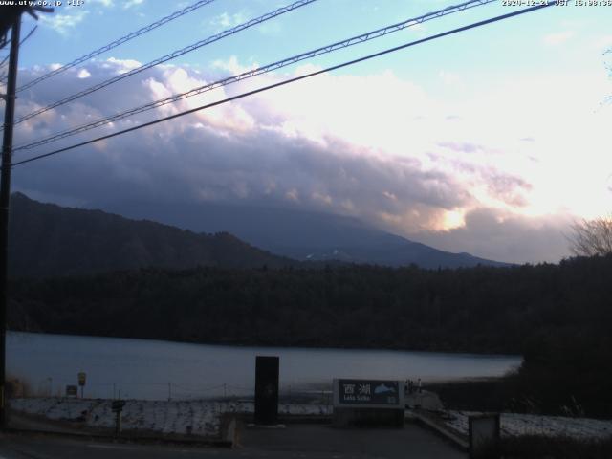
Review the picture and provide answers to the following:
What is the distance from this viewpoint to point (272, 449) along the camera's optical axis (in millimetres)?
18547

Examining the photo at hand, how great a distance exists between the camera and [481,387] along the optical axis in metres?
60.3

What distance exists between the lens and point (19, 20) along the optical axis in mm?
20297

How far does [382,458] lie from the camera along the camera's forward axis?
57.6 feet

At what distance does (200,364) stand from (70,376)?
20884 millimetres

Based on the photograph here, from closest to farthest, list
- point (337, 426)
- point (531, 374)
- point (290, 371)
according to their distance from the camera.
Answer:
point (337, 426) < point (531, 374) < point (290, 371)

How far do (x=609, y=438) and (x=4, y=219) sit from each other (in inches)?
633

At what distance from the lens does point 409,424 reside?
23250mm

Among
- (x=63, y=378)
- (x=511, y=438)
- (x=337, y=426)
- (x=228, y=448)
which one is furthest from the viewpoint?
(x=63, y=378)

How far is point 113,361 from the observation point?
77.2 m

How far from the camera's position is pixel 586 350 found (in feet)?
145

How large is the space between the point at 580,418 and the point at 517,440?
17.5 metres

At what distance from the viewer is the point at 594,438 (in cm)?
1553

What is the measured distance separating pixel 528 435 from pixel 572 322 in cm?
4786

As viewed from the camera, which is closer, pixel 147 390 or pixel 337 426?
pixel 337 426

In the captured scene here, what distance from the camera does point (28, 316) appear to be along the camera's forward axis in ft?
129

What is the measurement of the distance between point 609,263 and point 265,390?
35820mm

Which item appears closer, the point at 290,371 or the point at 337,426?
the point at 337,426

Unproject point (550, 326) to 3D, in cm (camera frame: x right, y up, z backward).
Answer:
(2421, -962, -7594)

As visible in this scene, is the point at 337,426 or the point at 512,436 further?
the point at 337,426

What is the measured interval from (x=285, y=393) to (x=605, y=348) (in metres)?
20.0

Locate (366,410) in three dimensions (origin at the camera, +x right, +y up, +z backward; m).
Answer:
(1.74, -5.19, -21.97)

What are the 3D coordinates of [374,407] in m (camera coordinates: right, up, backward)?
(1.96, -5.12, -22.00)
